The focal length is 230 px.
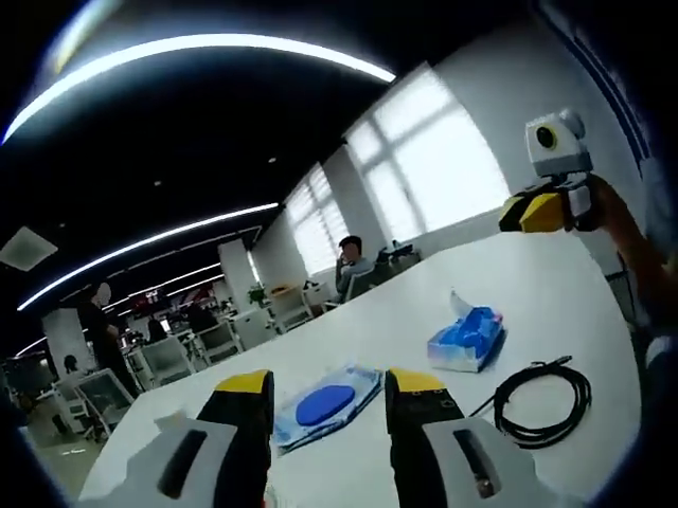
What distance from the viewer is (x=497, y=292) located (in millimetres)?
492

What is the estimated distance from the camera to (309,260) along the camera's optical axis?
195.35 inches

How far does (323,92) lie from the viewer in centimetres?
232.6

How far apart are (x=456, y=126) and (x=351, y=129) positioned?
1.732 m

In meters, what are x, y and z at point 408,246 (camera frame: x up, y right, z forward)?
(0.256, 0.838, 2.475)

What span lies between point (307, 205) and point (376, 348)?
4.255m

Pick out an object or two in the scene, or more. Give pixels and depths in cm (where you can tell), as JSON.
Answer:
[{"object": "white bench", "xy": [551, 280]}, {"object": "blue disc", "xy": [326, 402], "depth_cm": 33.0}, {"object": "black cable", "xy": [540, 400]}, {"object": "blue tissue pack", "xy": [466, 337], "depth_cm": 29.3}]

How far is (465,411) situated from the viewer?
20.5 cm

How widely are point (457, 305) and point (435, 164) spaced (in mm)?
2423

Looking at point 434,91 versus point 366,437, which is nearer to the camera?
point 366,437

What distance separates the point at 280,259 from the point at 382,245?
3244 mm

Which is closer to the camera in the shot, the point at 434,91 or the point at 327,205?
the point at 434,91

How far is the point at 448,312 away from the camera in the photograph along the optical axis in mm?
537

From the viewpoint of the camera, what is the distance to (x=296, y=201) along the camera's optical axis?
4766 mm

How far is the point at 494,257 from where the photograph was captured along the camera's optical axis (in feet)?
2.693

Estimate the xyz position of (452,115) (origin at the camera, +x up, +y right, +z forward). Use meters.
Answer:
(1.659, 1.279, 1.767)

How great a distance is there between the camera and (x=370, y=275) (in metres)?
2.547

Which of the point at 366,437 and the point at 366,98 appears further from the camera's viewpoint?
the point at 366,98
